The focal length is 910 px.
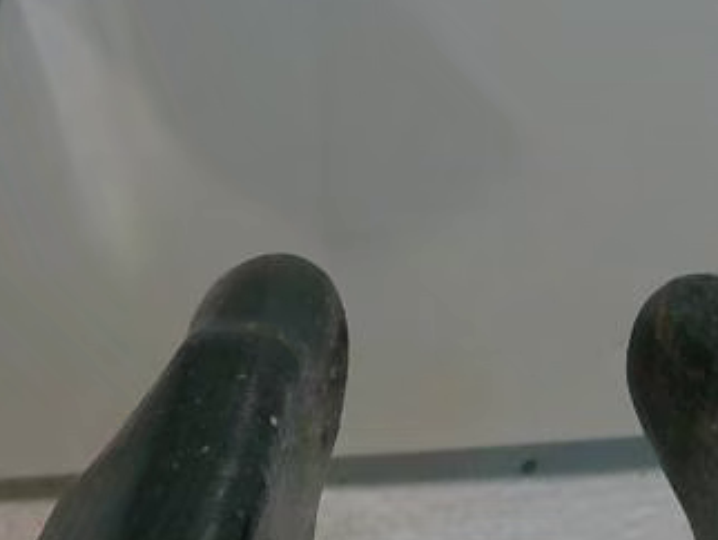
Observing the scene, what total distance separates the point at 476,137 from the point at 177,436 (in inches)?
3.84

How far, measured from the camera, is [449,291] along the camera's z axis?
6.42 inches

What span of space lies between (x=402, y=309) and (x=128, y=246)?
49mm

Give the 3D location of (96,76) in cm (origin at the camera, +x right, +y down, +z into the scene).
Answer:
(-4.0, -3.0, 14.2)

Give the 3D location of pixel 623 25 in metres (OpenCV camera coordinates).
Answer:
(0.044, -0.041, 0.147)

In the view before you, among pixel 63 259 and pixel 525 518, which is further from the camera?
pixel 525 518

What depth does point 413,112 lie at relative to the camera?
0.489ft

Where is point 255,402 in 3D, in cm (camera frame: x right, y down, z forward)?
(-0.8, 1.0, 7.0)

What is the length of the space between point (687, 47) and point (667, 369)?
8.0 cm

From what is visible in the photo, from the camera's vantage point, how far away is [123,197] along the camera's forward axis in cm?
15.0

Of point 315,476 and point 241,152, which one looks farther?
point 241,152

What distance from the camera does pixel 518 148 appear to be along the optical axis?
0.153 metres

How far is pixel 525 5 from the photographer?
5.65 inches

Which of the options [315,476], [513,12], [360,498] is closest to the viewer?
[315,476]

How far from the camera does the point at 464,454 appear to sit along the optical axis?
18.2 centimetres

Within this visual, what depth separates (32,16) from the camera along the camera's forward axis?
0.137 meters

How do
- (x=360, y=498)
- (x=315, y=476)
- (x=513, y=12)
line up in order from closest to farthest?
(x=315, y=476), (x=513, y=12), (x=360, y=498)

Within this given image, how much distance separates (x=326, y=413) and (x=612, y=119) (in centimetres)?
8.8

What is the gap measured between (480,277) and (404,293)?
0.046 ft

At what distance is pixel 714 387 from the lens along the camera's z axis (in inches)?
3.15

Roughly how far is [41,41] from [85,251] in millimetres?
35

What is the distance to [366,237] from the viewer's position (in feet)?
0.515

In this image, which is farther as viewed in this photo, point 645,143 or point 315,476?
point 645,143
